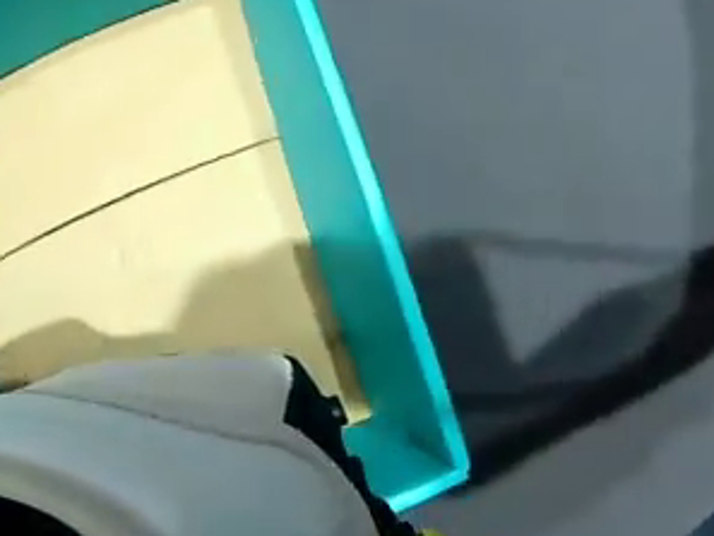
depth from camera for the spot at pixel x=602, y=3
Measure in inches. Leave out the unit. 16.6
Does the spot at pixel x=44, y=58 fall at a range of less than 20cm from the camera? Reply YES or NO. NO
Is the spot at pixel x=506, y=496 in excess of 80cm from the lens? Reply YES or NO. NO
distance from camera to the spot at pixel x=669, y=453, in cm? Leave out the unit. 41.3
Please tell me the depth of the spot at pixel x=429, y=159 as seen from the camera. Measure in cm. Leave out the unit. 38.0
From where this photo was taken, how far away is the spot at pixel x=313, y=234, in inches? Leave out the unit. 13.4
